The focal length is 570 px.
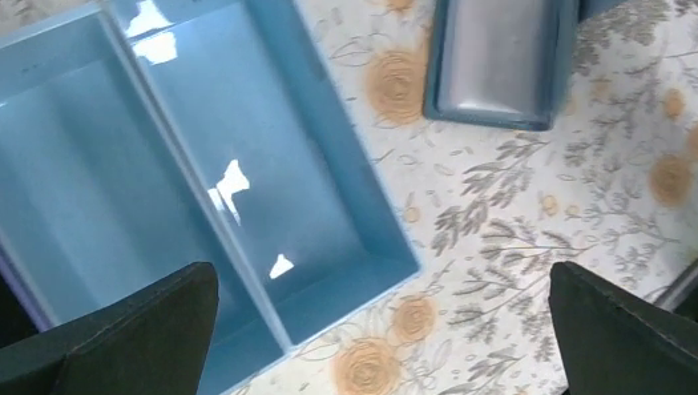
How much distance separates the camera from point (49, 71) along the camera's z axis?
0.905 feet

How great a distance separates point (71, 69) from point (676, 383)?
0.293 m

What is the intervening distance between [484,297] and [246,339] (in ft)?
0.520

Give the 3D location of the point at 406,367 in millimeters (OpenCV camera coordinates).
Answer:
(36, 105, 353)

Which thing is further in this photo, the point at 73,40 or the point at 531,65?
the point at 531,65

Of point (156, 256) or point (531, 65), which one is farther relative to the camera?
point (531, 65)

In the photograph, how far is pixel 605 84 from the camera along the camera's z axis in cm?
38.4

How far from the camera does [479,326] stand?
14.36 inches

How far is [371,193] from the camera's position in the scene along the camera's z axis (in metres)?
0.282

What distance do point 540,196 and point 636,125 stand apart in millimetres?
94

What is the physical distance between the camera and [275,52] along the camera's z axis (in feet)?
1.038

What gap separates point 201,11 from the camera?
0.300m

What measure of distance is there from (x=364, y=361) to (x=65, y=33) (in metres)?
0.232

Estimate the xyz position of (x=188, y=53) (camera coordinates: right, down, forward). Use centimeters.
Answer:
(-8.4, -7.6, 30.8)

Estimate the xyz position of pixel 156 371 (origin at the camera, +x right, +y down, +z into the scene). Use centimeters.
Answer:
(-3.7, 3.4, 11.4)

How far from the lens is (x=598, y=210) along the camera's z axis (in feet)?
1.268

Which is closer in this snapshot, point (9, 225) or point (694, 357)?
point (694, 357)

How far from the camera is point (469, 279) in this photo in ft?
1.188

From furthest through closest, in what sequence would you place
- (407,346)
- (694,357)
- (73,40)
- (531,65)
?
(407,346)
(531,65)
(73,40)
(694,357)

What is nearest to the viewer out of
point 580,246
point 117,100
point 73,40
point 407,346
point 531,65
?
point 73,40

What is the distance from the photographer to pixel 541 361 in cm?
37.9

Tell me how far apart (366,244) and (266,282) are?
0.060 m

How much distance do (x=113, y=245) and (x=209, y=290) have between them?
0.580 ft
